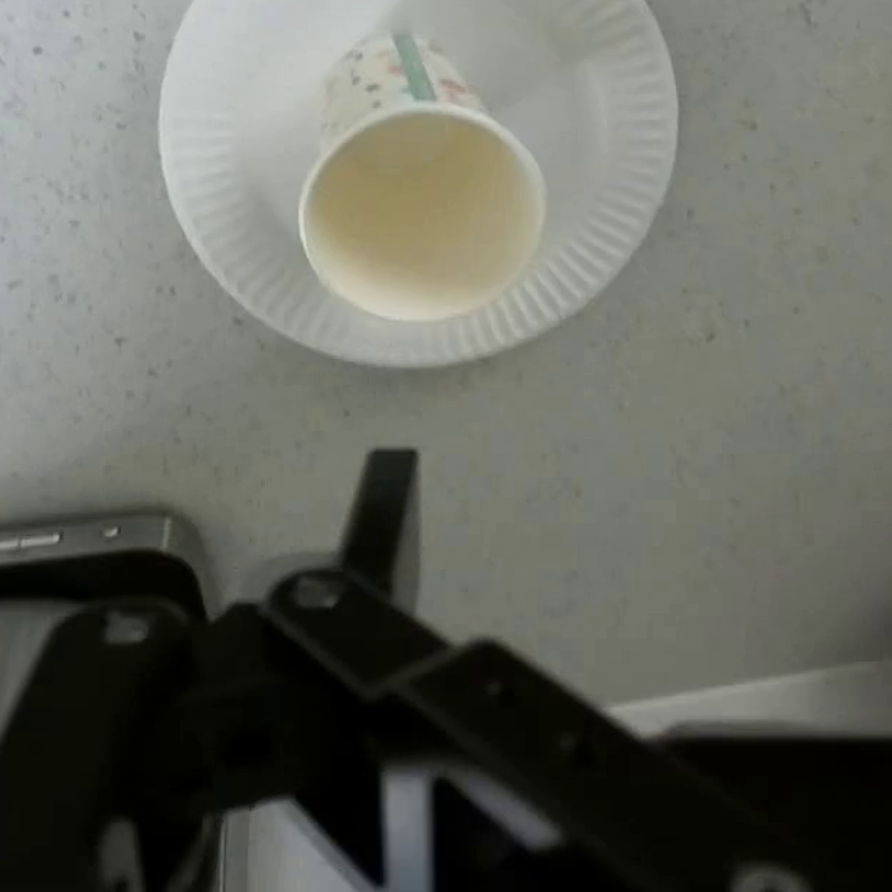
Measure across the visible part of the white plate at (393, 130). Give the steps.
Actual size ~ 22.1 cm
Opposite edges: (177, 217), (656, 25)
Size in the image = sqrt((656 - 177)**2 + (217 - 25)**2) = 516 px
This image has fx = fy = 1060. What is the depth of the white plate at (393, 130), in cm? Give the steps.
Depth = focal length * actual size / size in the image = 1060 * 22.1 / 516 = 45.4 cm
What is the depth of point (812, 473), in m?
0.648
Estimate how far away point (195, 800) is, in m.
0.113
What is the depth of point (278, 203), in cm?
47.3
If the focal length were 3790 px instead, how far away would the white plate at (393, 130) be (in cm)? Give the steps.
Depth = focal length * actual size / size in the image = 3790 * 22.1 / 516 = 162.3 cm
